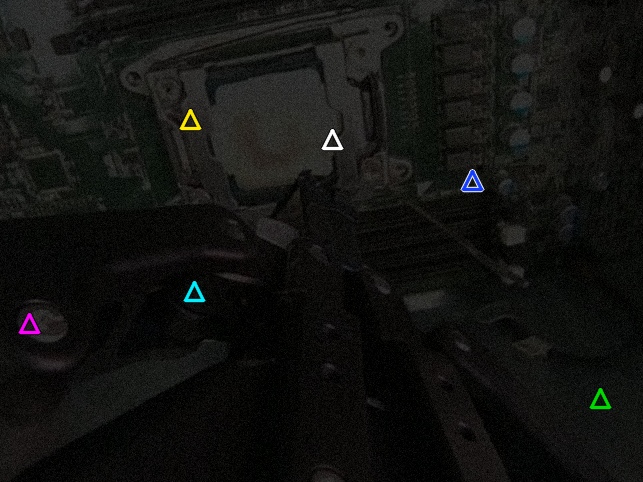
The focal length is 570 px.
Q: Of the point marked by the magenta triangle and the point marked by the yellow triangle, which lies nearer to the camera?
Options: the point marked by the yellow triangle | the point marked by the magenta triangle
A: the point marked by the magenta triangle
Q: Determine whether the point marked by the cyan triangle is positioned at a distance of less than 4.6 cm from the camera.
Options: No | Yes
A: No
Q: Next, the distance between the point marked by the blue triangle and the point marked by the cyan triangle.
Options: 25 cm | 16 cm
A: 16 cm
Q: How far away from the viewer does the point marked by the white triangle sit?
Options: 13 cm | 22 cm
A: 22 cm
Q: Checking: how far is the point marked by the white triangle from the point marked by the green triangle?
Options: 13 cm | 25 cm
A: 13 cm
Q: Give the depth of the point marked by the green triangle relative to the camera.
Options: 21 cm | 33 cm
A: 21 cm
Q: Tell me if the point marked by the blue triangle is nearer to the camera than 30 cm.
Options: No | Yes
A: Yes
